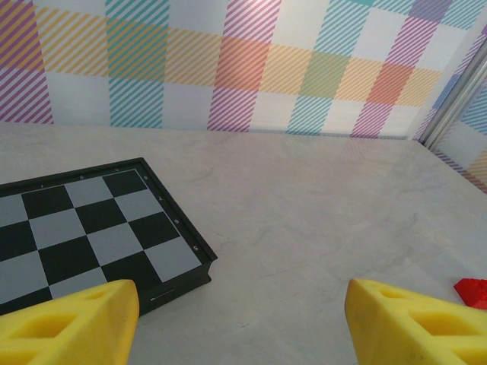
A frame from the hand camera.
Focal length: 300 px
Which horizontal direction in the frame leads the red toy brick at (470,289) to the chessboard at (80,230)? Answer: left
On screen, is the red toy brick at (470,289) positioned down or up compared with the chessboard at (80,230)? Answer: down
